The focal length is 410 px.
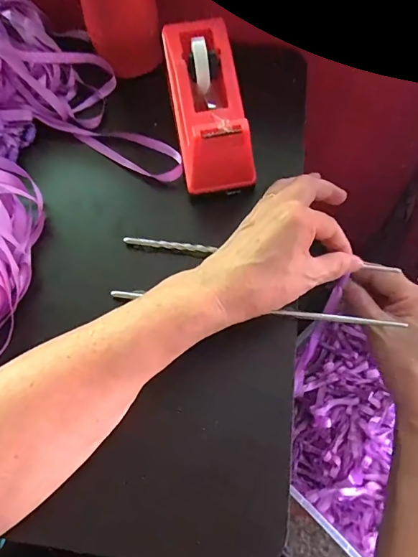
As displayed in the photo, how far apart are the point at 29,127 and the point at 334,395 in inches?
21.18

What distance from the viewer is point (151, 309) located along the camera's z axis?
0.842ft

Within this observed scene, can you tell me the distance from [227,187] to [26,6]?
12.63 inches

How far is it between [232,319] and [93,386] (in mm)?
95

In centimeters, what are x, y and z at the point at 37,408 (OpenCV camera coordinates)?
(-9.6, 7.3, 22.9)

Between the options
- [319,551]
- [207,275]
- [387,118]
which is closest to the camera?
[207,275]

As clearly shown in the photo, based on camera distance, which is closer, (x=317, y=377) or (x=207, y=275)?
(x=207, y=275)

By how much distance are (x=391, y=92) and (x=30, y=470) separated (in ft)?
1.948

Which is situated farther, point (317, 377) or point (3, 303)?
point (317, 377)

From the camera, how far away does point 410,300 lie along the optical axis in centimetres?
32.2

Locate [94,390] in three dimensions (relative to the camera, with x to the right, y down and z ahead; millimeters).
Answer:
(-67, 65, 239)

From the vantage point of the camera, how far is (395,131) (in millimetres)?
571

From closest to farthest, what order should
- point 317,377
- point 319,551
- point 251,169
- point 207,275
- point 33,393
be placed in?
point 33,393, point 207,275, point 251,169, point 317,377, point 319,551

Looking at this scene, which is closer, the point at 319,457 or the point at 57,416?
the point at 57,416

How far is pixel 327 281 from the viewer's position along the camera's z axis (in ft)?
0.989

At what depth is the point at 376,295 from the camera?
0.354m

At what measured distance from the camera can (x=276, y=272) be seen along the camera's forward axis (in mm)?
271

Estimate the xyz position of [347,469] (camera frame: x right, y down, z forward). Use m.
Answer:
(0.193, 0.266, 0.573)

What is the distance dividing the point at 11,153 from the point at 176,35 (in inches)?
7.34

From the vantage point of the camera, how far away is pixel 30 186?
363mm

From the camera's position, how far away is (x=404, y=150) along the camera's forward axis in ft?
1.896

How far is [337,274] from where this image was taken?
1.002 feet

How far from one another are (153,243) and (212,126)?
0.105 m
